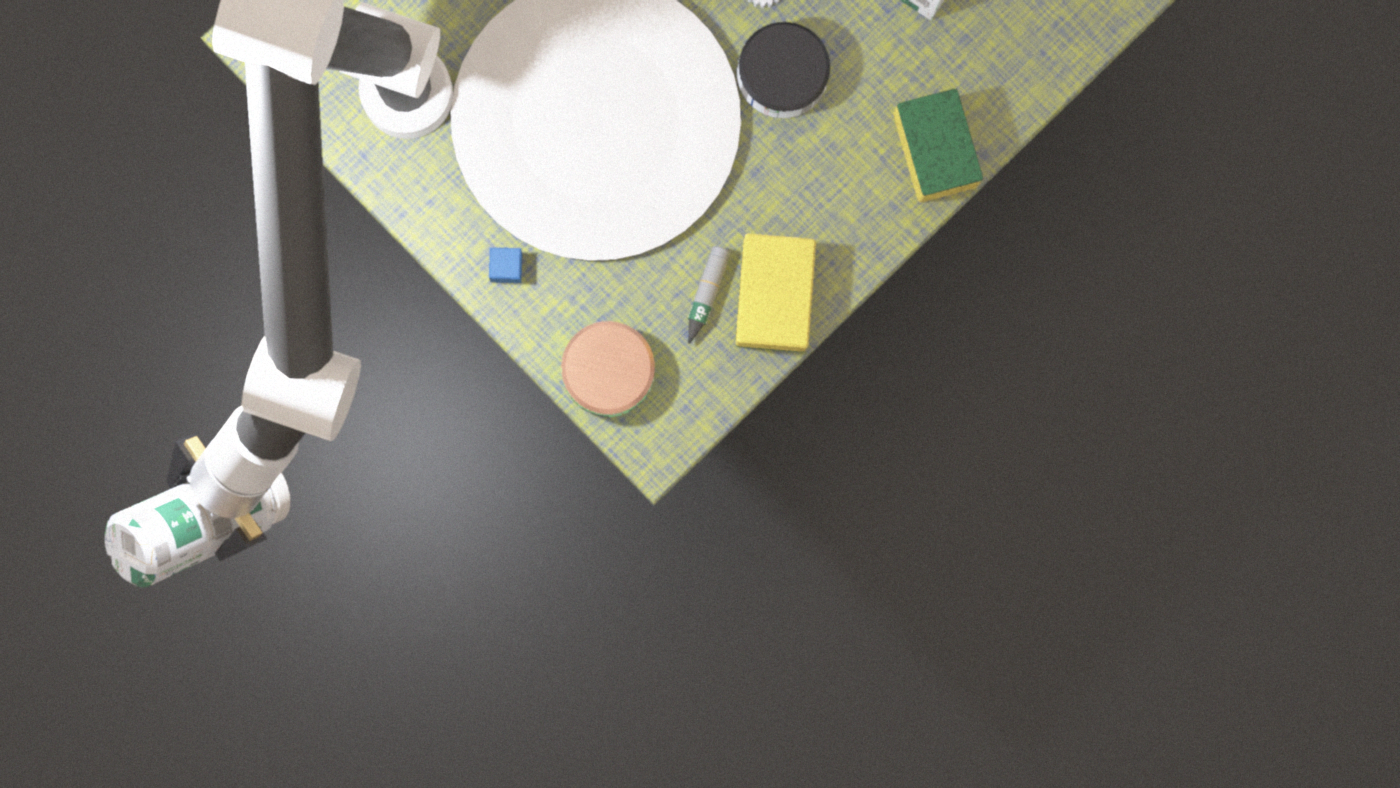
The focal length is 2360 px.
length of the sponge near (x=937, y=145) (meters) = 0.1
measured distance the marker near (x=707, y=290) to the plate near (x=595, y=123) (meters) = 0.2
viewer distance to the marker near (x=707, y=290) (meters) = 2.2
